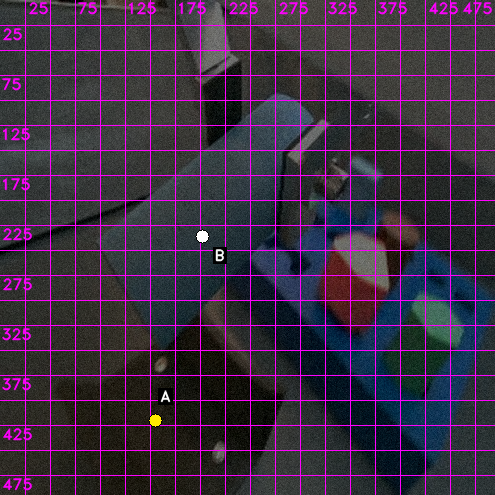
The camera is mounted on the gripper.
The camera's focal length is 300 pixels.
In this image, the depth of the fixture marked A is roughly 9.5 inches.
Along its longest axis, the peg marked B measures 4.1 inches.
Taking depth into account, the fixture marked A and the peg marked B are 6.8 inches apart.
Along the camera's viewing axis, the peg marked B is 4.6 inches out.
